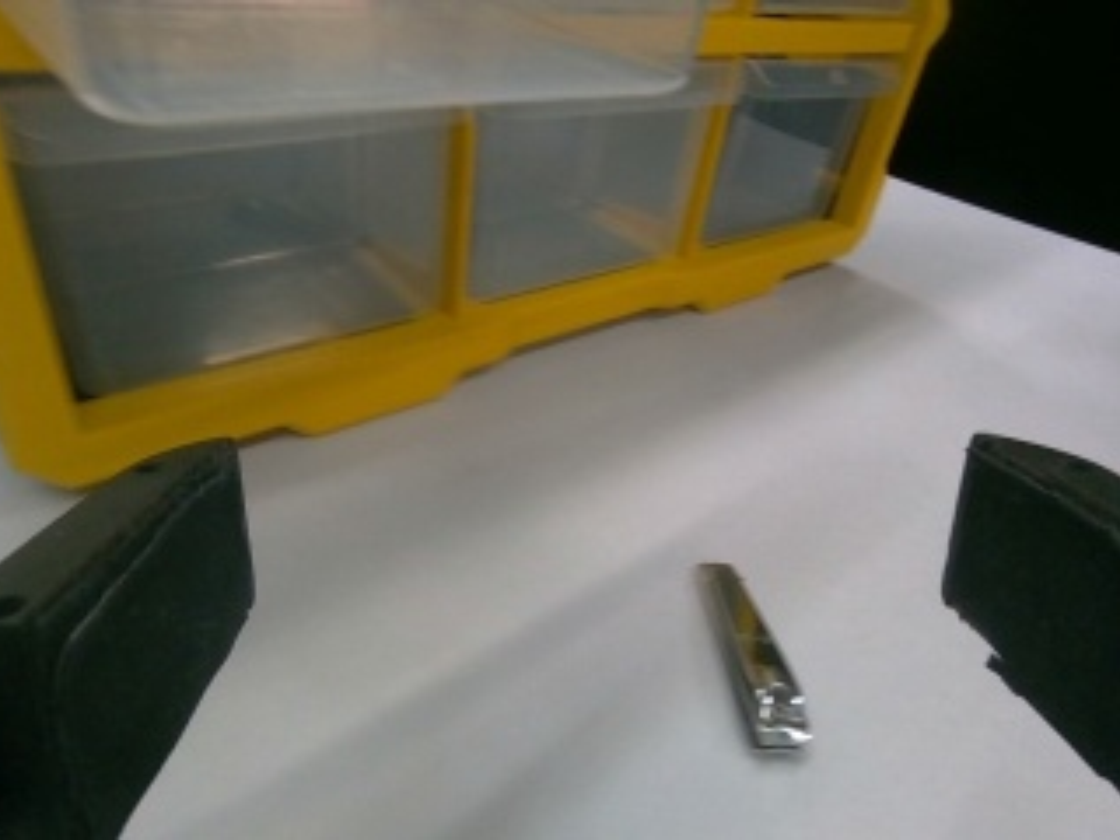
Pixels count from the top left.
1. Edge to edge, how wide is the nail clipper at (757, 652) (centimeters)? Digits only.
1.3
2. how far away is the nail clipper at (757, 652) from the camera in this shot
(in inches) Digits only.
7.1
